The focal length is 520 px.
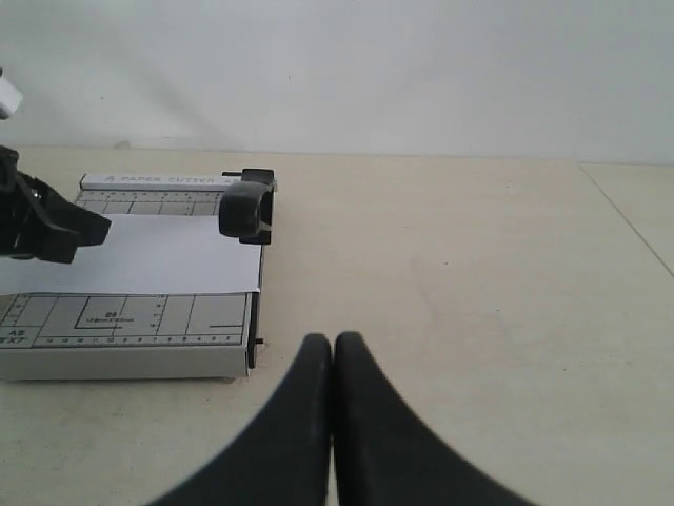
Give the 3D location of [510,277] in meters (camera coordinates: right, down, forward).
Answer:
(0.166, 0.044, 0.494)

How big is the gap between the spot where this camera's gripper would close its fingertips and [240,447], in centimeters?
4.9

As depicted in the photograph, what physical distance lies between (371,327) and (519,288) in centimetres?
15.1

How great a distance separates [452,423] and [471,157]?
408 mm

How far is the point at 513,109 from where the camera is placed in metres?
0.641

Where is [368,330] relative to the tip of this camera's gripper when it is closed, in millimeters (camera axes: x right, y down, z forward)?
(28, 51, 311)

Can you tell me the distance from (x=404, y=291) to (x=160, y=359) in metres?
0.217

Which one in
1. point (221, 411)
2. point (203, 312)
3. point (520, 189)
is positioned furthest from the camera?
point (520, 189)

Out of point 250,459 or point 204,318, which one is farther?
point 204,318

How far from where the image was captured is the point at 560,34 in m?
0.583

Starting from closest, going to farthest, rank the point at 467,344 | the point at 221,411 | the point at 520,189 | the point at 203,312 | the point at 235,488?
the point at 235,488, the point at 221,411, the point at 203,312, the point at 467,344, the point at 520,189

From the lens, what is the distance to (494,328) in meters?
0.439

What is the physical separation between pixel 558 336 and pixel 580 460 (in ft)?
0.366

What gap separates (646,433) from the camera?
1.195 ft

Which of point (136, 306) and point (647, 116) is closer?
point (136, 306)

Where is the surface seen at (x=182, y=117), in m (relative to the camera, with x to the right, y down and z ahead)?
(-0.188, -0.141, 0.645)

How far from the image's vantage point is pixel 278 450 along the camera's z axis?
0.072m

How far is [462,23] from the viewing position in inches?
22.64

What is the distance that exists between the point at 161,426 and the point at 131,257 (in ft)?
0.484

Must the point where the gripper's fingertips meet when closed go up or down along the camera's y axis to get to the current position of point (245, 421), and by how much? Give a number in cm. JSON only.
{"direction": "down", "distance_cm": 9.9}

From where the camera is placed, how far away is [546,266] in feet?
1.672

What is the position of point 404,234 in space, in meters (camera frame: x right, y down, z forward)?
(0.073, 0.004, 0.544)

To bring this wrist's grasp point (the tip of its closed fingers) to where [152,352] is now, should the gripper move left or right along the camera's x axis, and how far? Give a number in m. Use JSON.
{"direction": "left", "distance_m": 0.127}

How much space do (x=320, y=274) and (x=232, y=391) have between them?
14.5 centimetres

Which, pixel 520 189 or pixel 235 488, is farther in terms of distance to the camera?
pixel 520 189

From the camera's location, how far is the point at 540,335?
43.6 cm

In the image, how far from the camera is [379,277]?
48.5cm
